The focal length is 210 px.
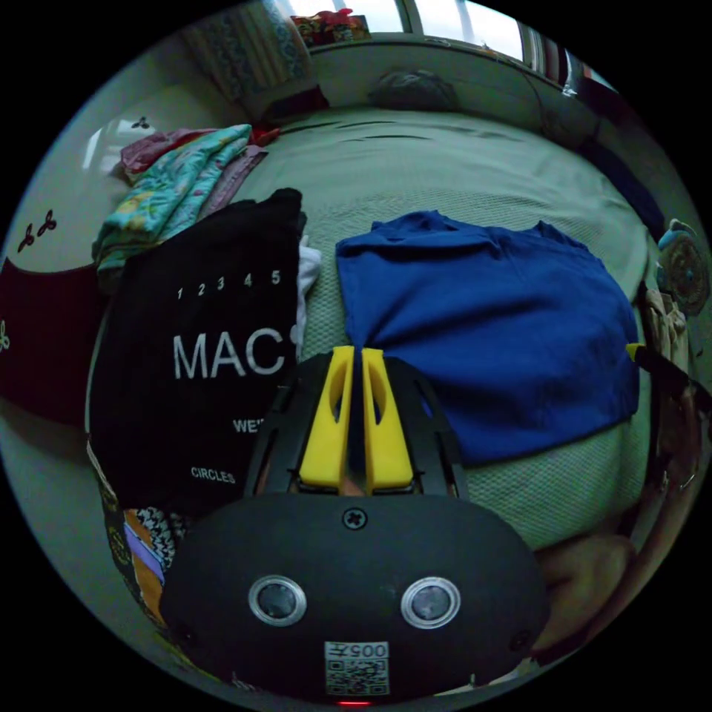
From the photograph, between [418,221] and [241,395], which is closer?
[241,395]

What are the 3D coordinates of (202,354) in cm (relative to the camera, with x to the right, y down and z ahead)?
(-14.7, -0.8, 16.4)

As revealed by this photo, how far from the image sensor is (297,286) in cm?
19.7

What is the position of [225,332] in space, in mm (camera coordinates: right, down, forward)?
(-122, -27, 168)

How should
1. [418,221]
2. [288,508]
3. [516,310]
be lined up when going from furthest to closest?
[418,221]
[516,310]
[288,508]

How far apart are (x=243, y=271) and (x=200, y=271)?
2.18 inches

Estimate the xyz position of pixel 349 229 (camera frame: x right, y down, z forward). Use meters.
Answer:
(-0.014, -0.197, 0.274)

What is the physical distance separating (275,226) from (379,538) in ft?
0.76

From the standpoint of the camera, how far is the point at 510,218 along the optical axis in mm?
247

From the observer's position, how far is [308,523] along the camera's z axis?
0.04m

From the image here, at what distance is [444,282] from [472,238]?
0.09 metres

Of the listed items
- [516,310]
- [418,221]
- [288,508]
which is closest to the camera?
[288,508]

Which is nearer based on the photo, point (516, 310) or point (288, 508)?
point (288, 508)

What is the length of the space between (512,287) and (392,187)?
26.9 centimetres

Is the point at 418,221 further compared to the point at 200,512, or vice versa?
the point at 418,221

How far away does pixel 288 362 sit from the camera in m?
0.19

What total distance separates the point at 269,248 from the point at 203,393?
5.96 inches

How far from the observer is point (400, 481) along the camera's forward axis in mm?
64

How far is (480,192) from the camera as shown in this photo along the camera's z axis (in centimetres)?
26.9

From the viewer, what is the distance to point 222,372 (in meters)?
0.17

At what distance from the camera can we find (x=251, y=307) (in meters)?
0.17

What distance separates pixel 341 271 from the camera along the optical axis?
0.822 feet

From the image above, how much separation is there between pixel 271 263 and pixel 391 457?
7.34 inches
